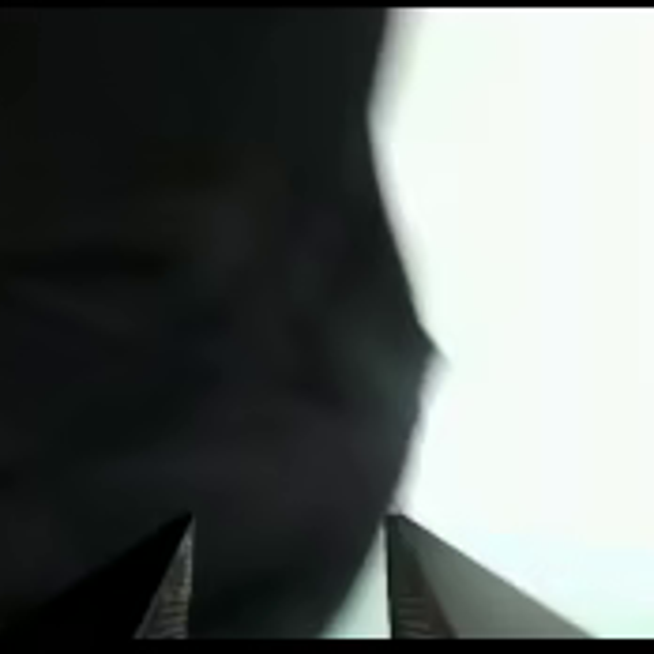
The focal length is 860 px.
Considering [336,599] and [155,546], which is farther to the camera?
[336,599]

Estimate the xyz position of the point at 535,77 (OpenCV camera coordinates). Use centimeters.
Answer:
(4.8, -5.7, 20.4)

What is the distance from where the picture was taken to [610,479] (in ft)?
0.904

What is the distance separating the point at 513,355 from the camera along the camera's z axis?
9.83 inches

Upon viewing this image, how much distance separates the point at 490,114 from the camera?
20.9 centimetres

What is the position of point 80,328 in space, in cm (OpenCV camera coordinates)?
(-7.2, 0.1, 24.8)

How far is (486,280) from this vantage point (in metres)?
0.235

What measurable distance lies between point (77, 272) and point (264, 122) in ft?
0.228

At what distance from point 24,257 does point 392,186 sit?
10.2 centimetres

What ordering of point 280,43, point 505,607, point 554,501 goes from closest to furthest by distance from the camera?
point 505,607 < point 280,43 < point 554,501

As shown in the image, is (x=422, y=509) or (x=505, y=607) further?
(x=422, y=509)

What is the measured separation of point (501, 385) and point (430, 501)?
5.3 cm

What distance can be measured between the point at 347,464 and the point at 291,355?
0.046 m

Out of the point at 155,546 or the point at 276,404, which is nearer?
the point at 155,546

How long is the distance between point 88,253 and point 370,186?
0.078 m

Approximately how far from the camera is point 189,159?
0.708 ft

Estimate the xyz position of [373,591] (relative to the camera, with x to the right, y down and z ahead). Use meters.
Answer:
(0.017, 0.097, 0.311)

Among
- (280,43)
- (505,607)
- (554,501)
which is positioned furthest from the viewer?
(554,501)

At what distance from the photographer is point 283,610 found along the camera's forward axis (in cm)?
31.7

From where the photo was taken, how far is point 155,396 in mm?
260

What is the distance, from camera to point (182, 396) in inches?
10.24

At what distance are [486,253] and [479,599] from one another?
0.358 feet

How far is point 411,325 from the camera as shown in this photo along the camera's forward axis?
244 millimetres
